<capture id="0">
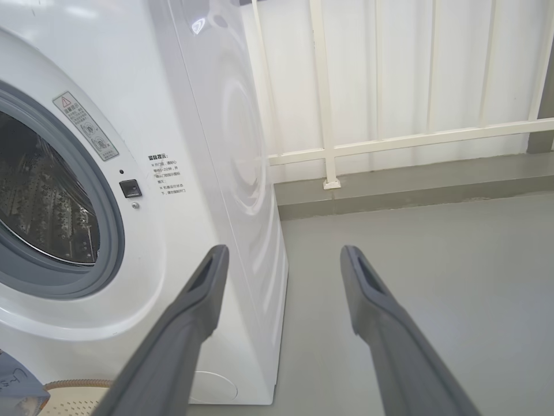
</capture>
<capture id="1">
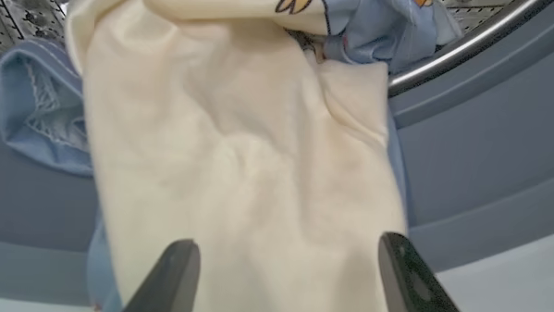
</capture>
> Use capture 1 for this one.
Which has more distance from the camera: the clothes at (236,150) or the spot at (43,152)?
The farther one is the spot at (43,152).
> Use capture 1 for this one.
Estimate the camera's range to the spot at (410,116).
Estimated at 0.17 m.
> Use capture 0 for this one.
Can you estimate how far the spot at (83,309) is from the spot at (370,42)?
Around 0.99 m, point to point.
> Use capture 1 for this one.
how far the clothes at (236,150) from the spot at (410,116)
Roughly 0.07 m in a straight line.
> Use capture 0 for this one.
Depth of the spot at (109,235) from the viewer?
0.36 m or so.
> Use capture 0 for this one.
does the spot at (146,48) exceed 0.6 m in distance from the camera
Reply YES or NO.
NO.
